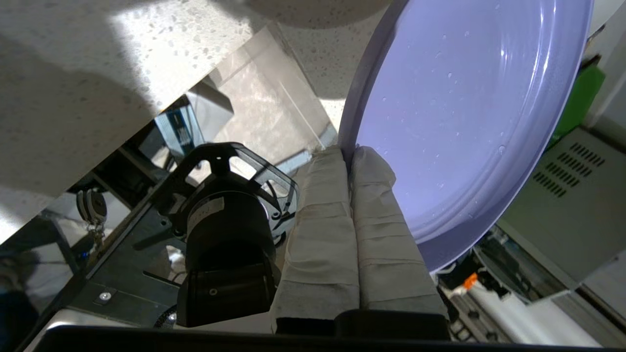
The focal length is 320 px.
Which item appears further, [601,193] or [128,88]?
[601,193]

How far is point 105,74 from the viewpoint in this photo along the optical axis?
7.44 inches

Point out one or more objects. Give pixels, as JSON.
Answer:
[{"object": "droplet-flecked lavender plate", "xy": [459, 117]}]

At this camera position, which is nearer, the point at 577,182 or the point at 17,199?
the point at 17,199

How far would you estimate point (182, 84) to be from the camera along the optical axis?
21.6 centimetres

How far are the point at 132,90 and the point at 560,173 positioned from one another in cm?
77.7

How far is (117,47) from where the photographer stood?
183 mm

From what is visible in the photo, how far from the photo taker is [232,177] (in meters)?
0.339

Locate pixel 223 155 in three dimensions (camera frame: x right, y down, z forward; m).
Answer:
(-0.098, -0.024, 0.336)

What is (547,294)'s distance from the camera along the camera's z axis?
651 millimetres

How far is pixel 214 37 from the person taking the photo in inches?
8.12

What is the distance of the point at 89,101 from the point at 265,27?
0.124 meters

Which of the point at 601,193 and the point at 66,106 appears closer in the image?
the point at 66,106

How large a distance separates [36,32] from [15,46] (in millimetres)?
13

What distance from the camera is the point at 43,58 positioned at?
0.556 feet

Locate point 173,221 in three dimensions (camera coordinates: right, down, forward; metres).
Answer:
(-0.158, 0.049, 0.351)

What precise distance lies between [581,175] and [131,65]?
0.790 m

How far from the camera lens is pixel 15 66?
0.167 m
